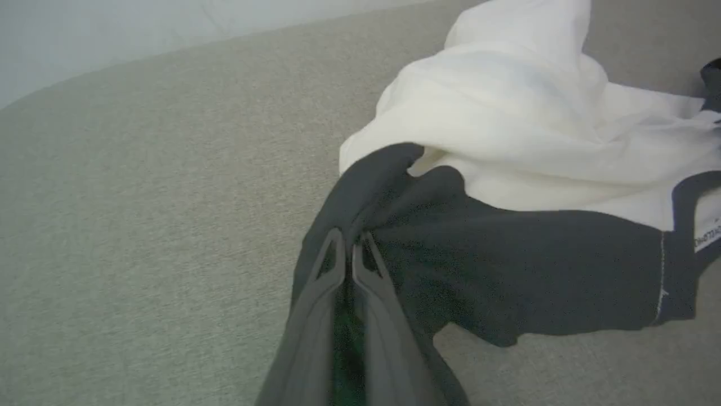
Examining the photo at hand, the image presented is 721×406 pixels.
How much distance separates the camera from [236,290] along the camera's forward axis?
0.516ft

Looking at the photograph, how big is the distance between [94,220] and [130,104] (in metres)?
0.127

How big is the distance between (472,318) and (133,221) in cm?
22.2

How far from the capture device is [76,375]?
14.0cm

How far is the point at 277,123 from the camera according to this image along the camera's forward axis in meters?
0.220

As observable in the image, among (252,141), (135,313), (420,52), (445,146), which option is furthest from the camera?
(420,52)

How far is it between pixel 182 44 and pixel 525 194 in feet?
1.658

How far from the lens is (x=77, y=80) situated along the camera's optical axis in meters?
0.289

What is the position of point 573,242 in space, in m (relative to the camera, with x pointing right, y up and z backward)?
(0.118, -0.025, -0.147)

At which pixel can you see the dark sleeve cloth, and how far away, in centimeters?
(506, 282), 14.9 centimeters

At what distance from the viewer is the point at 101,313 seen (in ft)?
0.506

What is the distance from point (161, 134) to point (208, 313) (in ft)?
0.520

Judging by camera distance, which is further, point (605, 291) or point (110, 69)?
point (110, 69)

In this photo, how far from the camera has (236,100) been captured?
0.240 metres

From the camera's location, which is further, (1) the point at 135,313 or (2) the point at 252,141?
(2) the point at 252,141

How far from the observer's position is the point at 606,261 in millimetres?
147

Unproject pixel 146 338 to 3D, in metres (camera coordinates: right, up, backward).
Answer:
(-0.117, -0.078, -0.147)

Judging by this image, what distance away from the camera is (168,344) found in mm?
146
